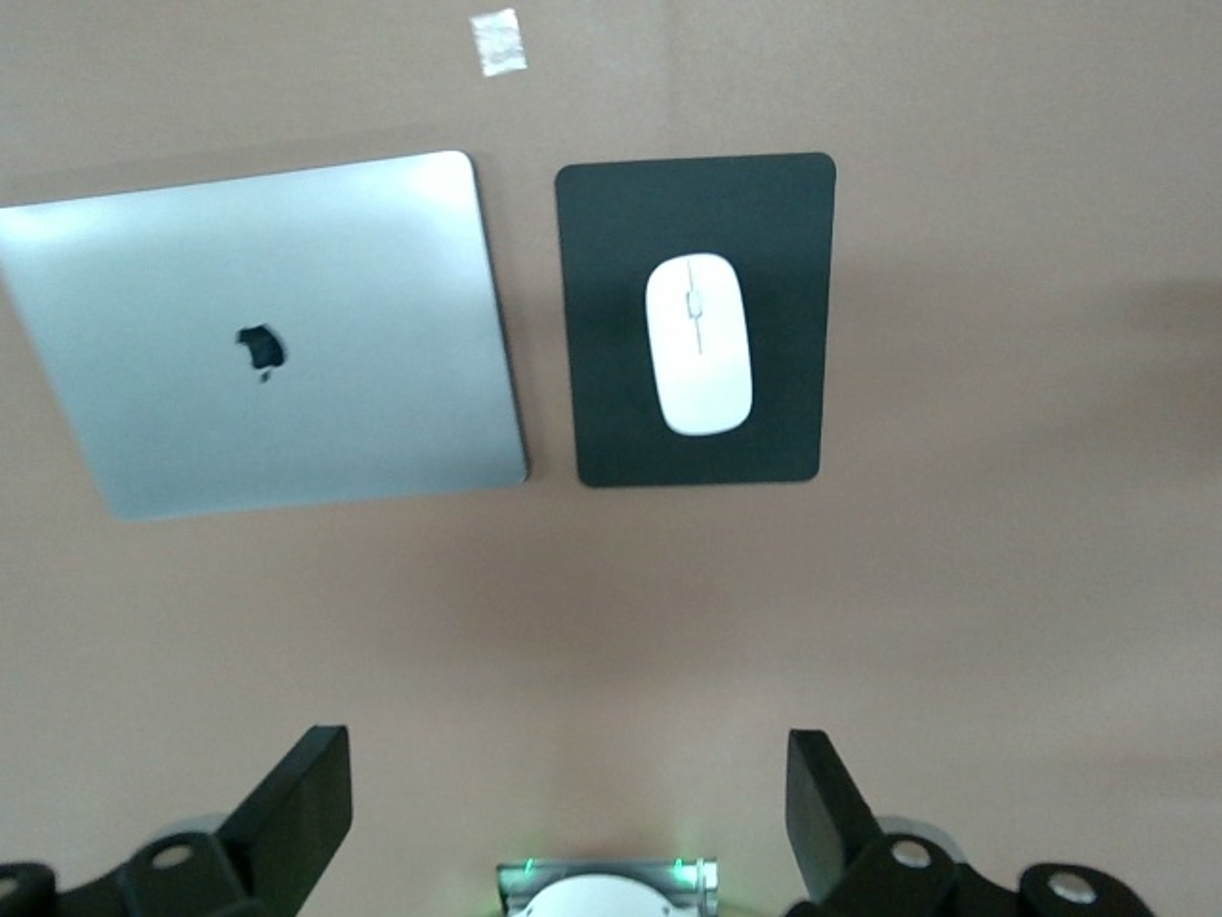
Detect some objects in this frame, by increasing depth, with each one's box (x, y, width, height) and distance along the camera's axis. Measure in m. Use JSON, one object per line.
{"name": "silver tape piece", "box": [470, 8, 57, 68], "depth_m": 0.403}
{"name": "black mouse pad", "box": [556, 153, 280, 334], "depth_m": 0.435}
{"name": "white computer mouse", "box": [645, 252, 107, 184], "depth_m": 0.447}
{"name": "silver laptop", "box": [0, 151, 527, 367], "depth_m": 0.465}

